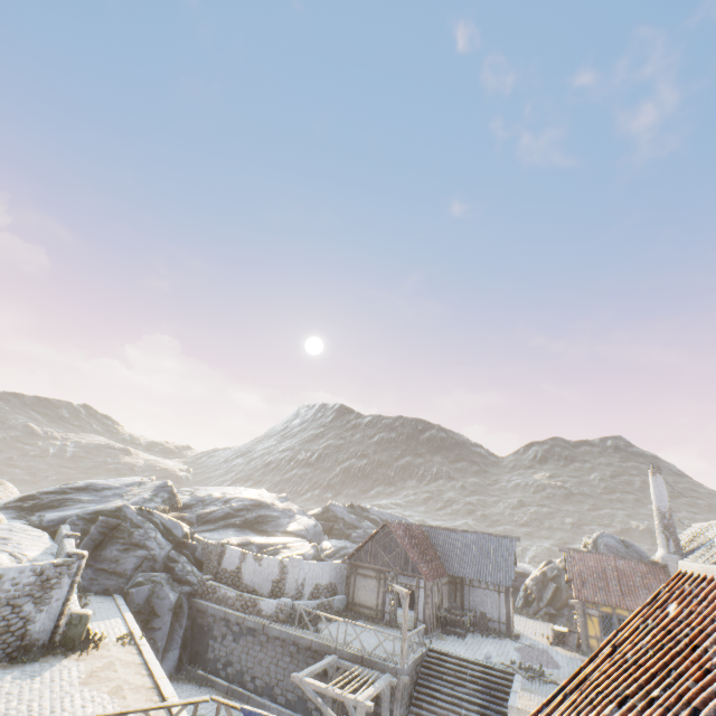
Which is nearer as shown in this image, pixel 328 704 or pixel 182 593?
pixel 328 704

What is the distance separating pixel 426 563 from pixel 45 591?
2001 cm

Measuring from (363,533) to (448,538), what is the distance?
594 inches

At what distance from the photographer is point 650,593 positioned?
22562 mm

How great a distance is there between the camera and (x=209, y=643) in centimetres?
2055

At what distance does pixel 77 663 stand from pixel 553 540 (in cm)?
7909

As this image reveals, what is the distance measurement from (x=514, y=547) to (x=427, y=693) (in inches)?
496

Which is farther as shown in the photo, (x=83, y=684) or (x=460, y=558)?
(x=460, y=558)

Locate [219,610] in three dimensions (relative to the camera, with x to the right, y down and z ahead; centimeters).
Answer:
(-817, 1492, 2117)

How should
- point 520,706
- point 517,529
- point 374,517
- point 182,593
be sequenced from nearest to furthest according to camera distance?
point 520,706 < point 182,593 < point 374,517 < point 517,529

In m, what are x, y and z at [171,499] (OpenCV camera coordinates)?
(-16.91, 12.85, 32.50)

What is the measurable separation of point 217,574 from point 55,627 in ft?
36.4

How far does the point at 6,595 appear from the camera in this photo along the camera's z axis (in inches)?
480

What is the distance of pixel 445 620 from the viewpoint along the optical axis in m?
23.6

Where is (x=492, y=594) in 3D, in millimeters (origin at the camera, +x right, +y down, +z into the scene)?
(9485, 16647, 25188)

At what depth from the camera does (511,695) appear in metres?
15.1

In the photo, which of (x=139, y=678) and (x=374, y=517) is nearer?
(x=139, y=678)

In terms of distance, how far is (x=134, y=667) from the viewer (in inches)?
512

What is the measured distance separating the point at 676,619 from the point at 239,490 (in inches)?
1610

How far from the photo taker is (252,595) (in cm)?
2123

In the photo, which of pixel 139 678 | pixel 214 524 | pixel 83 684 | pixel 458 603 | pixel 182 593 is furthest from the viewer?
pixel 214 524

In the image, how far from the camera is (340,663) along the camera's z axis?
16703mm

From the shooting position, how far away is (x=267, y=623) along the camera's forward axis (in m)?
19.7
